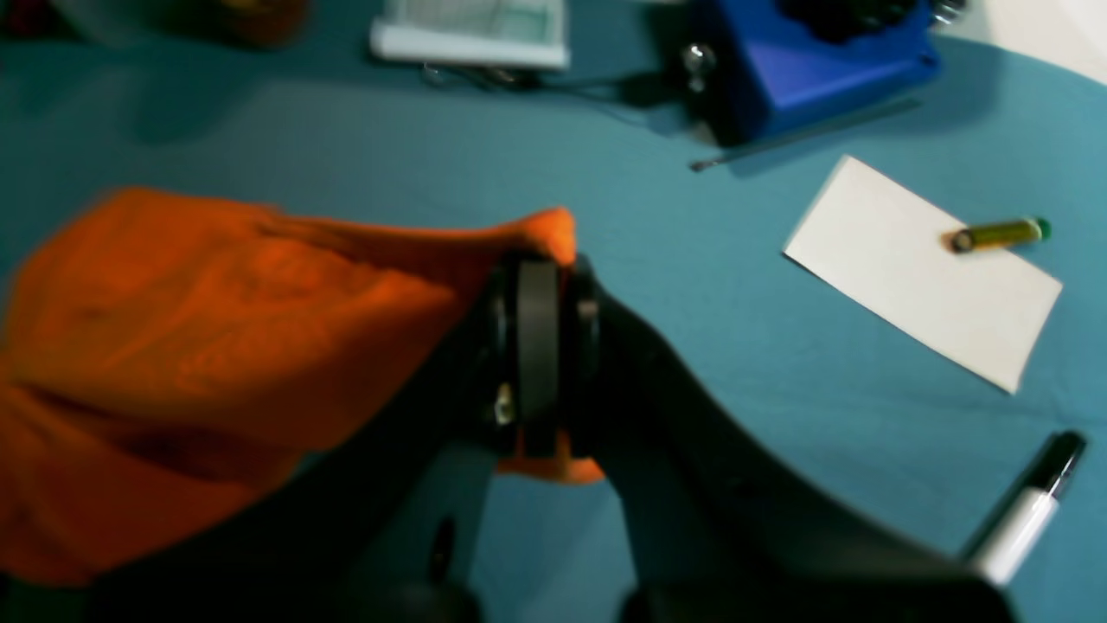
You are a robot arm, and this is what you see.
Estimate the distance from the camera to the white card located at [920, 267]. [centimetres]
Answer:
Depth: 26.9 cm.
Need to know how long the white card located at [920, 267] is before moving on. [centimetres]
Answer:
14.1 cm, roughly.
